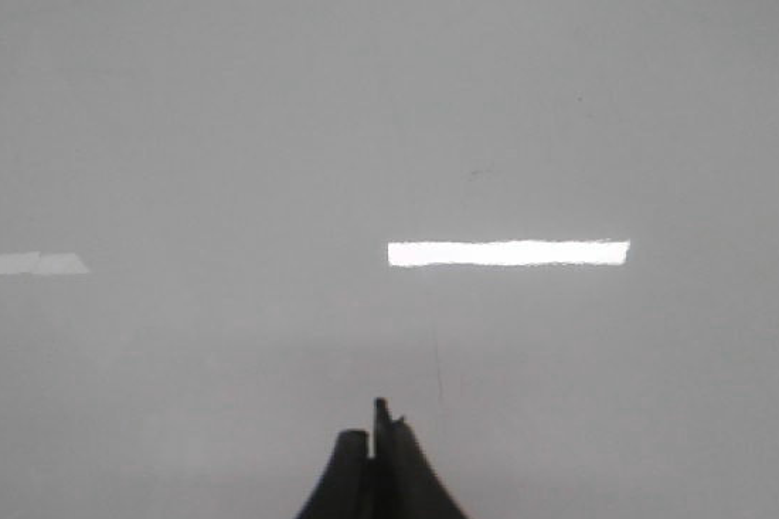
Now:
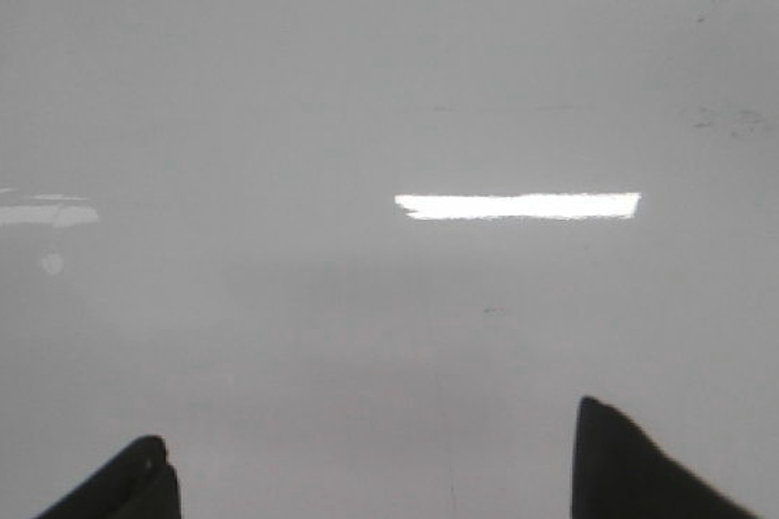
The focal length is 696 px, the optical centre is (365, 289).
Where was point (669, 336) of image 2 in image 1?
[673, 189]
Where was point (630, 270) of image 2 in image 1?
[629, 120]
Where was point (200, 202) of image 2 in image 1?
[162, 67]
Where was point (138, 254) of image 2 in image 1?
[93, 125]
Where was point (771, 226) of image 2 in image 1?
[777, 68]
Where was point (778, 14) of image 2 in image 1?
out of view
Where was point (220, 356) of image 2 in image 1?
[181, 232]
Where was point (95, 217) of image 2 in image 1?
[48, 88]
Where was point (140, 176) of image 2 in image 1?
[98, 43]
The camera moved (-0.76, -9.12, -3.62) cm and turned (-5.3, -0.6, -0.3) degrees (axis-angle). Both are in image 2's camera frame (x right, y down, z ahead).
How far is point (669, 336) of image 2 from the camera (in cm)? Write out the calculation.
In image 1: (673, 189)
Lens distortion: small
Corrected for the turn = (673, 189) rotated by (5.3, 0.6, 0.3) degrees = (688, 123)
Disparity in y = 123 - 336 = -213 px
Pixels from centre = 123 - 289 = -166 px
Depth = (focal length * move down - pixels from centre * move ahead) / disparity = (696 * (-9.12) - (-166) * (-3.62)) / (-213) = (-6347.52 - 600.92) / (-213) = -6948.44 / (-213) = 32.6 cm
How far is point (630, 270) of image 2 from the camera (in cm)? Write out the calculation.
In image 1: (629, 120)
Lens distortion: small
Corrected for the turn = (629, 120) rotated by (5.3, 0.6, 0.3) degrees = (646, 51)
Disparity in y = 51 - 270 = -219 px
Pixels from centre = 51 - 289 = -238 px
Depth = (focal length * move down - pixels from centre * move ahead) / disparity = (696 * (-9.12) - (-238) * (-3.62)) / (-219) = (-6347.52 - 861.56) / (-219) = -7209.08 / (-219) = 32.9 cm
